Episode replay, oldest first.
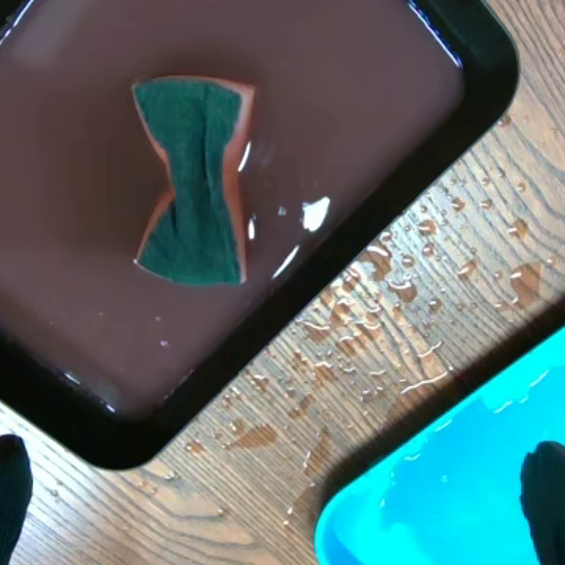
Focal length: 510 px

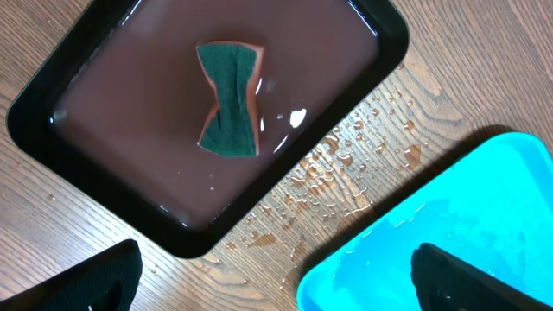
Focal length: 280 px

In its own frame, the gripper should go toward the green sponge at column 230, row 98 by 0.037 m to the left and 0.015 m up.
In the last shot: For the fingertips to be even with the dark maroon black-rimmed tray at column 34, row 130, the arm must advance 0.143 m.
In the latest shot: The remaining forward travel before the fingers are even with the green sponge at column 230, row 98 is 0.149 m.
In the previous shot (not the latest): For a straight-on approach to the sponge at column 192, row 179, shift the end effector 0.037 m to the left and 0.015 m up.
